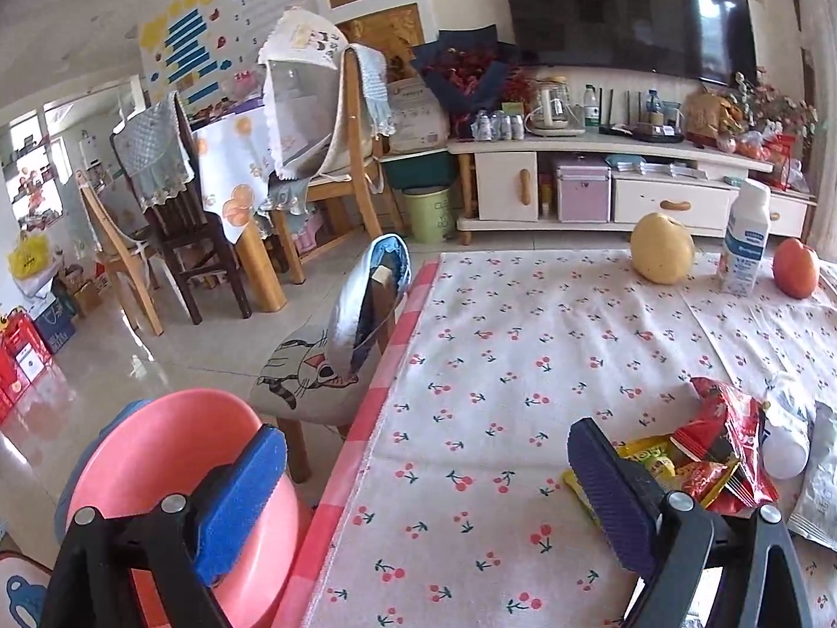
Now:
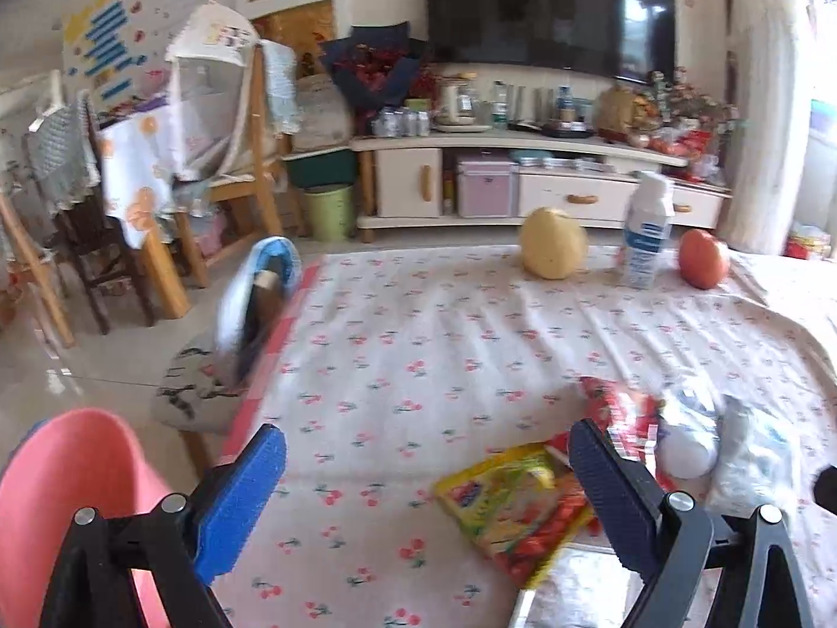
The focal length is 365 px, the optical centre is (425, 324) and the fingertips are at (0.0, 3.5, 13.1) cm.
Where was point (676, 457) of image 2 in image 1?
[774, 456]
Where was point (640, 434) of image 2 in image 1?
[746, 433]
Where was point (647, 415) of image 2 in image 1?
[752, 415]
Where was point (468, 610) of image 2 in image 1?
[588, 595]
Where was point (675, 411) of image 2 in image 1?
[776, 413]
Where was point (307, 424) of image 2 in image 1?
[438, 413]
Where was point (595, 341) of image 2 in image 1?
[704, 345]
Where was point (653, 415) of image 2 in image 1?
[757, 416]
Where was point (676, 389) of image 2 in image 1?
[776, 393]
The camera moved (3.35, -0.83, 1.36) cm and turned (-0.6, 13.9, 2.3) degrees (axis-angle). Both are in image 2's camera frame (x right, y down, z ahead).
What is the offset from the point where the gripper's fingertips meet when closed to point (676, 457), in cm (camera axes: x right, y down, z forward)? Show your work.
In image 1: (774, 456)
Lens distortion: too large to triangulate
Depth ~ 18.4 cm
Right of the camera ~ 16.3 cm
Down from the camera ~ 8.6 cm
From the fingertips = (right, down, depth) - fingertips = (16.3, 8.6, 18.4) - (0.0, 3.5, 13.1) = (16.3, 5.1, 5.3) cm
Between the fingers? no
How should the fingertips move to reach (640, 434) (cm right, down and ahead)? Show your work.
In image 1: (746, 433)
Lens distortion: too large to triangulate
Depth ~ 19.9 cm
Right of the camera ~ 14.0 cm
Down from the camera ~ 7.1 cm
From the fingertips = (right, down, depth) - fingertips = (14.0, 7.1, 19.9) - (0.0, 3.5, 13.1) = (14.0, 3.6, 6.8) cm
Between the fingers? no
